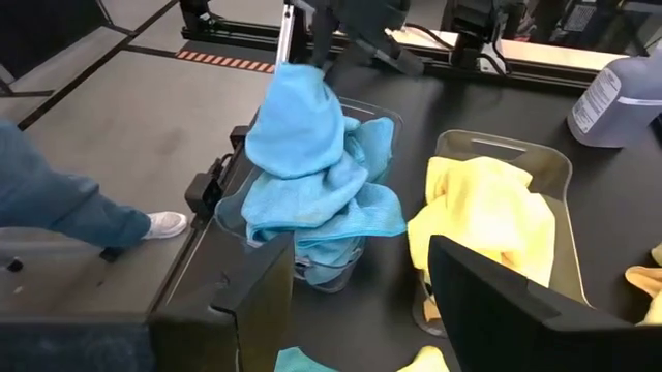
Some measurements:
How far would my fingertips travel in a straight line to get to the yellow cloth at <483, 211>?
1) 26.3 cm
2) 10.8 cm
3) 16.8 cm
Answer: 1)
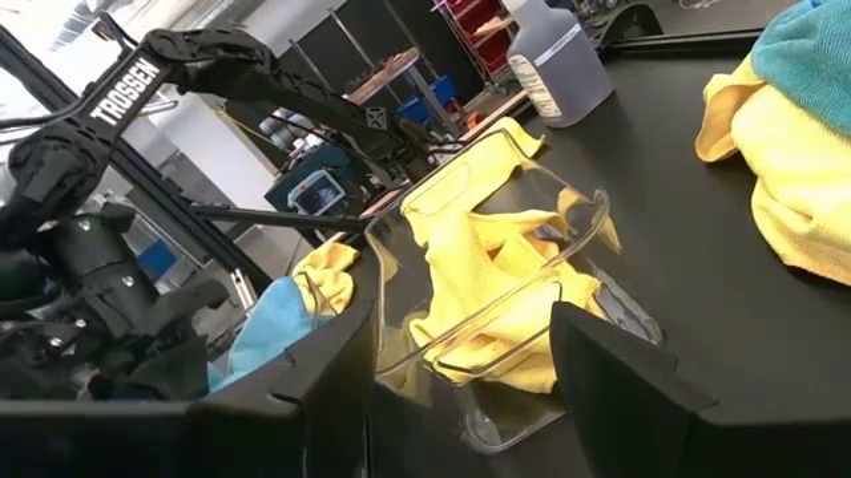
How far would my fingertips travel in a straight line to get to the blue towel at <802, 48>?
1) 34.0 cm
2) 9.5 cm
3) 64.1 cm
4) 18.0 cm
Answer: 1)
